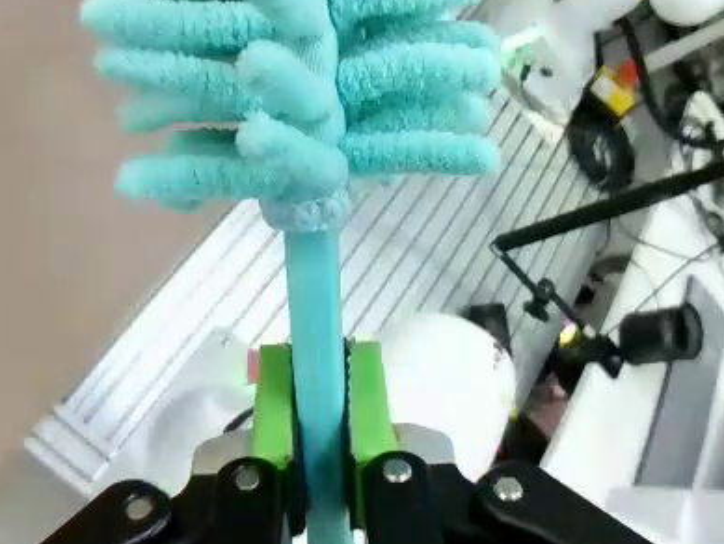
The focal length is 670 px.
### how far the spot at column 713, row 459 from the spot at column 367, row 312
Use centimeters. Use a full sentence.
Taking depth into account, the spot at column 713, row 459 and the spot at column 367, row 312 are 71.0 cm apart.

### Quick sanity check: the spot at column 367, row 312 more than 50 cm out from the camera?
yes

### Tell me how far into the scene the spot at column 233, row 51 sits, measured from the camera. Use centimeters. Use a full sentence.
The distance between the lens and the spot at column 233, row 51 is 9.7 cm.

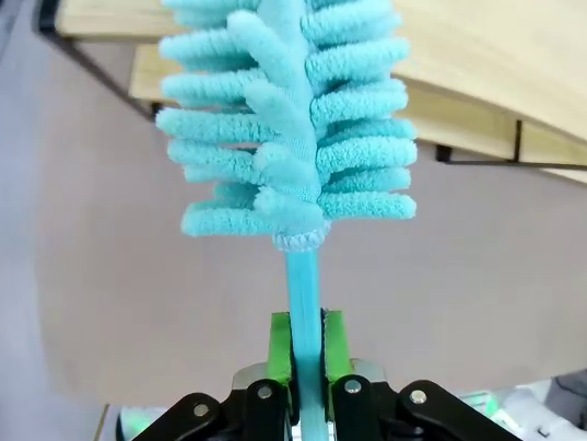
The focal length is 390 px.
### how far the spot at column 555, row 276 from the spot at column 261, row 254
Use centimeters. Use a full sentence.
Taking depth into account, the spot at column 555, row 276 and the spot at column 261, row 254 are 56.1 cm apart.

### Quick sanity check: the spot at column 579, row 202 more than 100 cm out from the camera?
no

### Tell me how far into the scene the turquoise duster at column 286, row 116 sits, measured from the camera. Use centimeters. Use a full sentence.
The distance between the lens and the turquoise duster at column 286, row 116 is 9.5 cm.

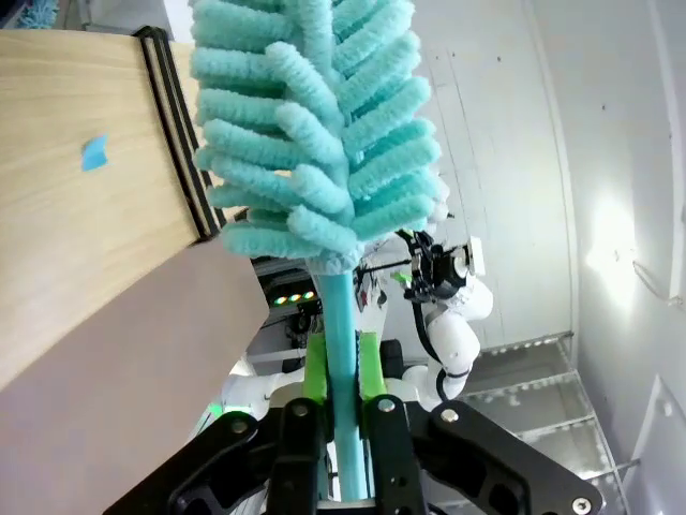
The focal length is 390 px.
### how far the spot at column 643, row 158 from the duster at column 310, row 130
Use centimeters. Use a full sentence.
Taking depth into account, the spot at column 643, row 158 and the duster at column 310, row 130 are 308.6 cm apart.

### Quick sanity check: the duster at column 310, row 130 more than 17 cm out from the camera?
no

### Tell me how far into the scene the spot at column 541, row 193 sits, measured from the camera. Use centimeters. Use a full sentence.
The distance between the lens and the spot at column 541, row 193 is 342.8 cm.

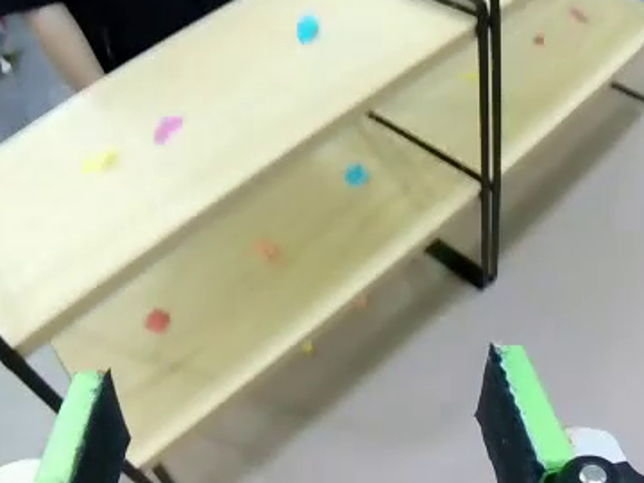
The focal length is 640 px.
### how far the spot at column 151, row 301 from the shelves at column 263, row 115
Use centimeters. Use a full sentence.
Taking depth into account, the spot at column 151, row 301 and the shelves at column 263, row 115 are 24.2 cm apart.

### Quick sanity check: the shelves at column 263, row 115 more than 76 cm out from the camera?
no

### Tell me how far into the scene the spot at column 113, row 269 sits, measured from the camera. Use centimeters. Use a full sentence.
The distance between the lens and the spot at column 113, row 269 is 38.5 cm.

